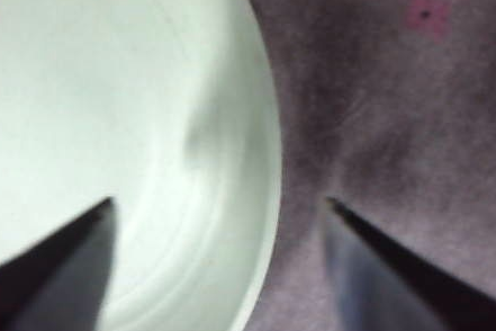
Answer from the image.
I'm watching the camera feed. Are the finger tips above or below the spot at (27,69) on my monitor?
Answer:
In the photo, the finger tips are below the spot at (27,69).
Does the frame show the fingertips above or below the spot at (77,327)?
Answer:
The fingertips appear above the spot at (77,327) in the frame.
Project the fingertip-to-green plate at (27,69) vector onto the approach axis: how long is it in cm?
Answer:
6.0 centimetres along the approach axis.
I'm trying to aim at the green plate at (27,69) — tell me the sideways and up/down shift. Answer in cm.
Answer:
Go 6.8 centimetres to the left and 2.4 centimetres up.
